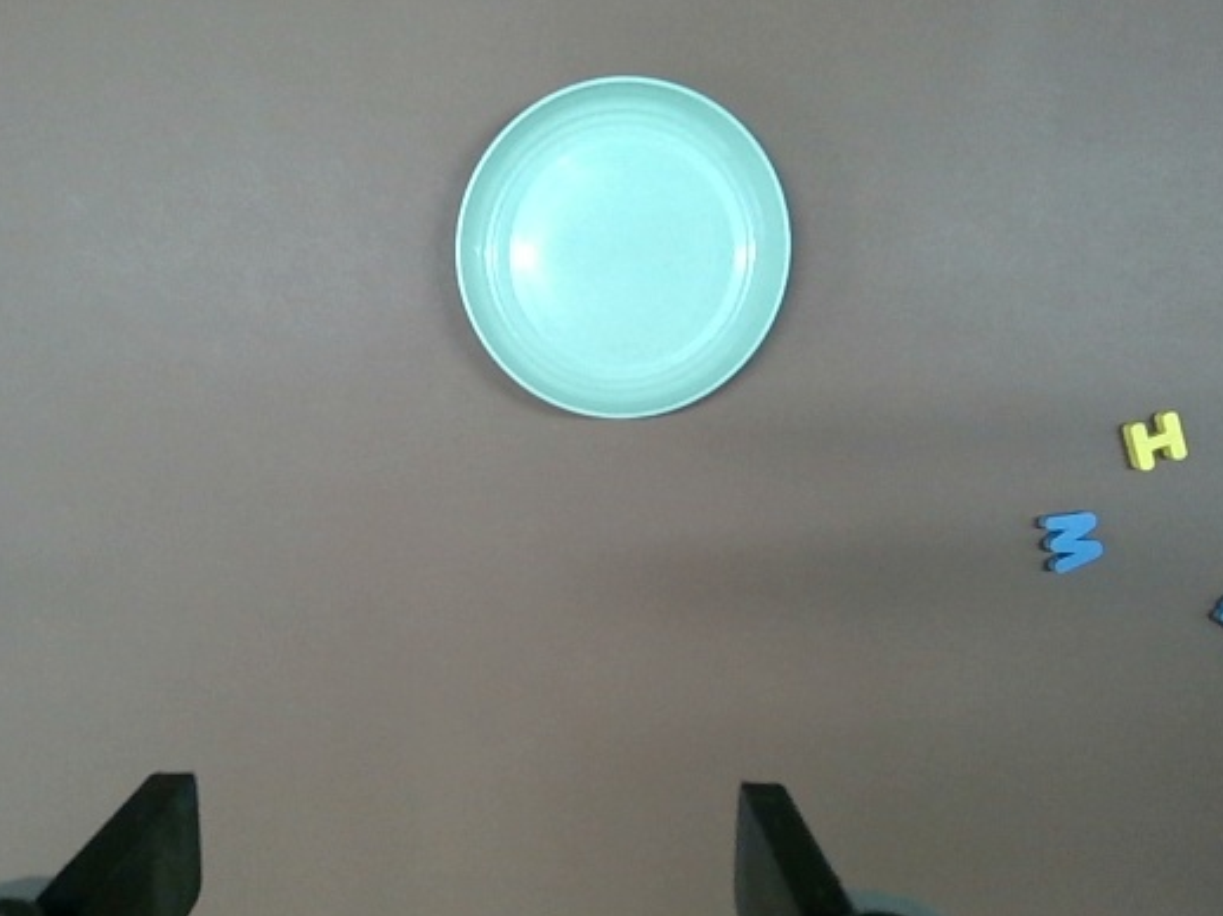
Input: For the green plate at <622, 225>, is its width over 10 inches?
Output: No.
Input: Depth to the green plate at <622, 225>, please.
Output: About 22.2 inches.
